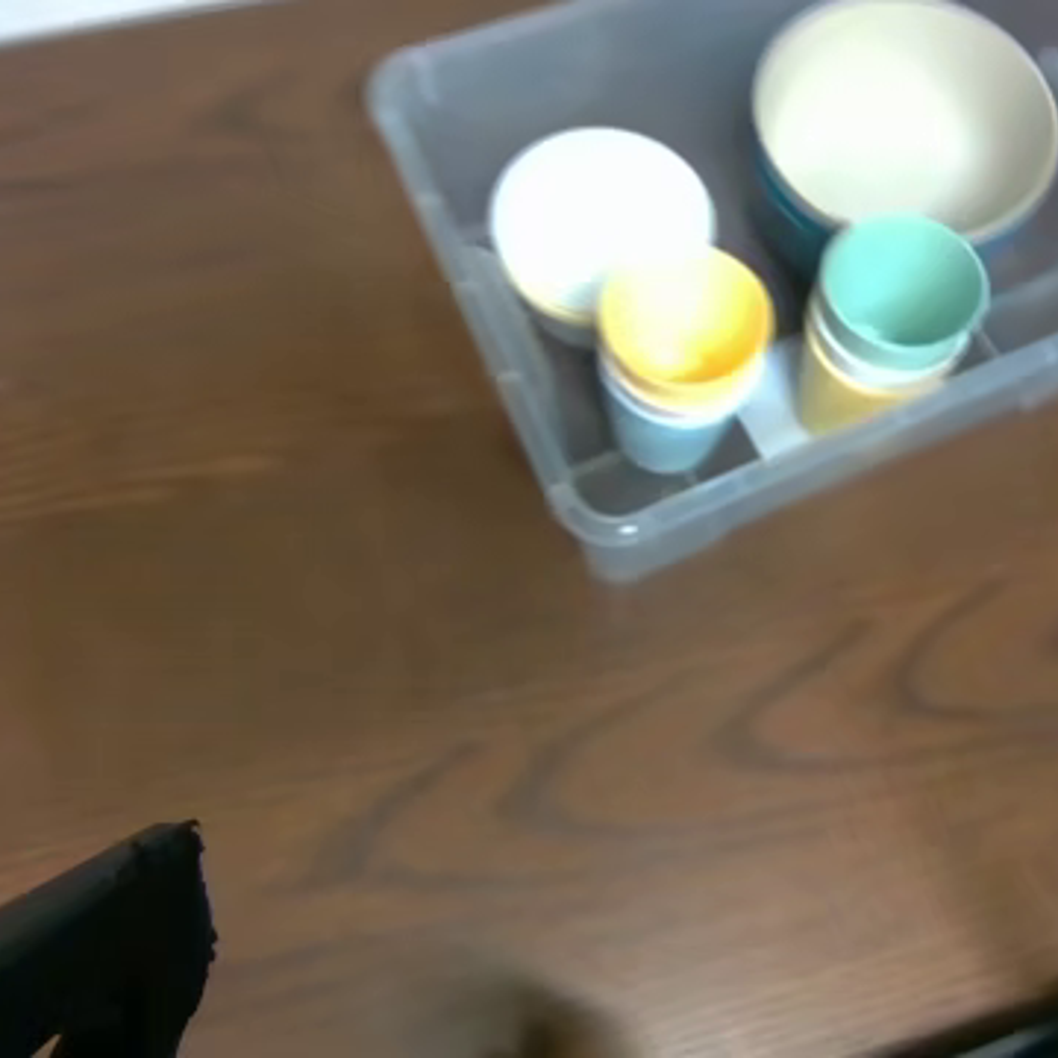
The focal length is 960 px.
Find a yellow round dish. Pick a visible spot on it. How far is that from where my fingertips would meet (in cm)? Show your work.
Where the fingertips would meet: at (634, 868), depth: about 9.5 cm
Yellow round dish: at (686, 310), depth: about 44.9 cm
Forward = object depth - fingertip depth = 44.9 - 9.5 = 35.4 cm
Right of the fingertips: about 2.1 cm
Down from the fingertips: about -13.7 cm
Distance = sqrt(forward^2 + right^2 + down^2) = sqrt(35.4^2 + 2.1^2 + (-13.7)^2) = 38.0 cm
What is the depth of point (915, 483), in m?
0.556
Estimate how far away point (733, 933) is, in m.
0.468
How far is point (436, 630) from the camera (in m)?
0.514
